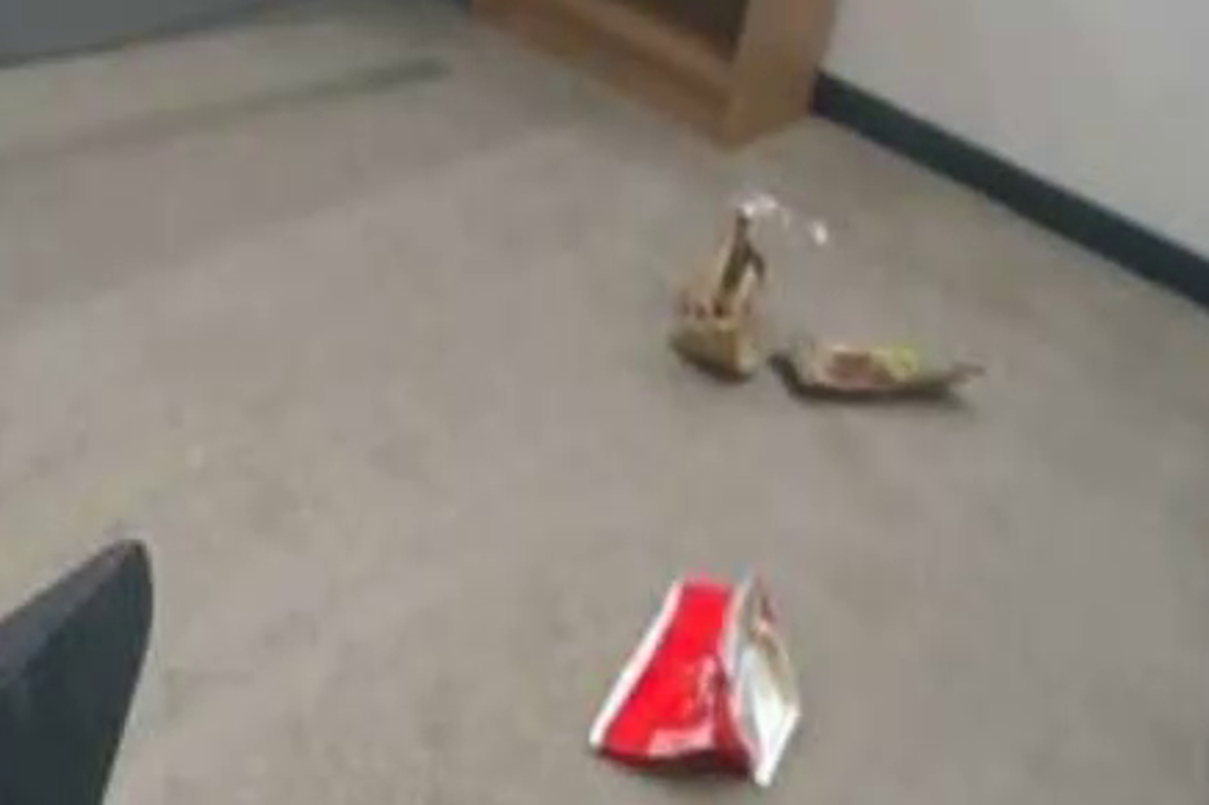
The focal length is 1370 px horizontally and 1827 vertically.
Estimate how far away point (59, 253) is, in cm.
102.1
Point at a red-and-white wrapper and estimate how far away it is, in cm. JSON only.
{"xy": [704, 701], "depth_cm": 78.0}
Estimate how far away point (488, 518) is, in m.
0.91
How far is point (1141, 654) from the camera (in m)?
1.01
